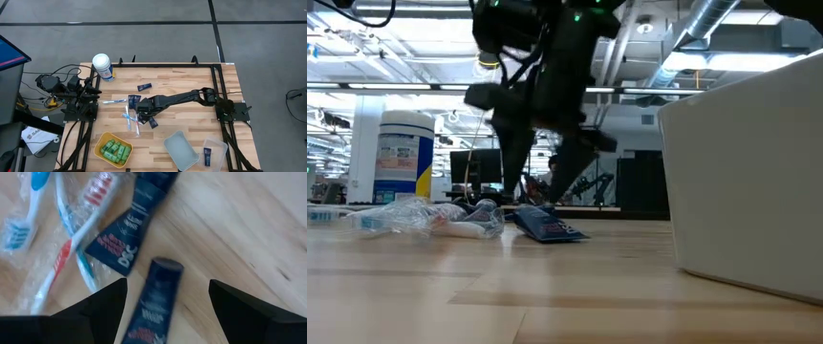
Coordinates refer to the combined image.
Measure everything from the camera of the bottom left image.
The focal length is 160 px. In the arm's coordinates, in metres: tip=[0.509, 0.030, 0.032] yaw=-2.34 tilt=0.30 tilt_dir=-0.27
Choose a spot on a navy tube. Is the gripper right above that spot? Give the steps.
Navy tube: pixel (154, 298)
Going straight down, the gripper lands at: (170, 280)
Offset right in the picture ≈ -0.012 m
Offset up in the picture ≈ -0.016 m
Picture right, in the arm's axes = (cos(yaw), sin(yaw)) = (cos(-2.34), sin(-2.34)) = (-0.696, -0.718)
Picture up, in the arm's axes = (-sin(yaw), cos(yaw)) = (0.718, -0.696)
Move = offset right × picture right + offset up × picture up = -0.012 × (-0.696, -0.718) + (-0.016) × (0.718, -0.696) = (-0.003, 0.020) m
Goal = tip + move = (0.509, 0.030) + (-0.003, 0.020) = (0.506, 0.050) m
Distance to move = √((-0.003)² + 0.020²) = 0.02022 m
Lined up (within 0.02 m)? 0.02022 ≥ 0.02, so no
